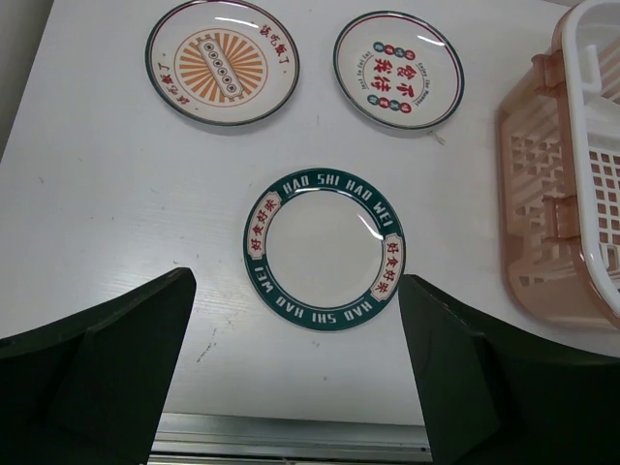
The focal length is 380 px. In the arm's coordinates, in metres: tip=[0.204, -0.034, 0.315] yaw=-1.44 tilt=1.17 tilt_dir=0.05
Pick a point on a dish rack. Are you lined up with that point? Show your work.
Dish rack: pixel (558, 120)
Spot straight below the gripper: (256, 321)
Error right in the image: about 0.314 m
Error up in the image: about 0.216 m
Image right, in the arm's axes = (cos(yaw), sin(yaw)) = (cos(-1.44), sin(-1.44)) = (0.130, -0.991)
Image up, in the arm's axes = (-sin(yaw), cos(yaw)) = (0.991, 0.130)
Move = error right * image right + error up * image up = 0.314 * (0.130, -0.991) + 0.216 * (0.991, 0.130) = (0.255, -0.283) m
Target = tip + move = (0.204, -0.034) + (0.255, -0.283) = (0.459, -0.317) m
Length of the move = sqrt(0.255^2 + (-0.283)^2) = 0.381 m
Lined up (within 0.02 m)? 0.381 >= 0.02, so no
